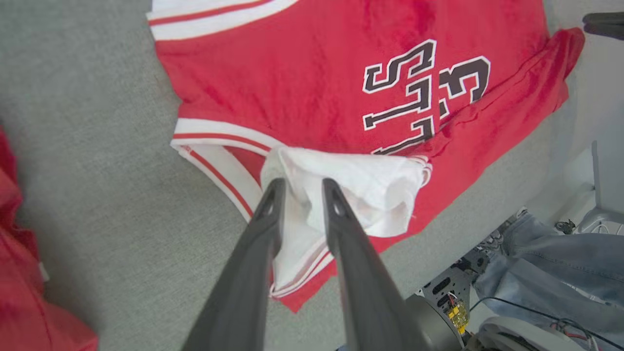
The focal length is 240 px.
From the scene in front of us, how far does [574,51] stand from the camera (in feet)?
0.880

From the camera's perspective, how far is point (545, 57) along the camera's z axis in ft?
0.849

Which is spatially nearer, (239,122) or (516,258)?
(239,122)

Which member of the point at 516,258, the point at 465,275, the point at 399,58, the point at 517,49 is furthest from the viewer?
the point at 516,258

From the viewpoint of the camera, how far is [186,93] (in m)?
0.159

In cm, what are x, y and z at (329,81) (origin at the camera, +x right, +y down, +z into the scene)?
(1.3, -7.0, 18.8)

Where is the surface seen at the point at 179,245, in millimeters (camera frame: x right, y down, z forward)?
(-99, 56, 174)

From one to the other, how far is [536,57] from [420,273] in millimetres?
278

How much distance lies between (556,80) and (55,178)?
478 mm

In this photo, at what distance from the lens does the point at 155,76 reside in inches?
6.19

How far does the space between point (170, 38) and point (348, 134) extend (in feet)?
0.474

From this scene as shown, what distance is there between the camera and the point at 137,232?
0.165m

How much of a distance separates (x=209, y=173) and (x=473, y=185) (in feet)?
0.875

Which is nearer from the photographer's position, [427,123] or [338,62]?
[338,62]

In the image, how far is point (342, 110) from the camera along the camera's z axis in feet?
0.642

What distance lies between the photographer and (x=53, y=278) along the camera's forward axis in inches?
5.99

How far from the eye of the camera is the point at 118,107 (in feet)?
0.503
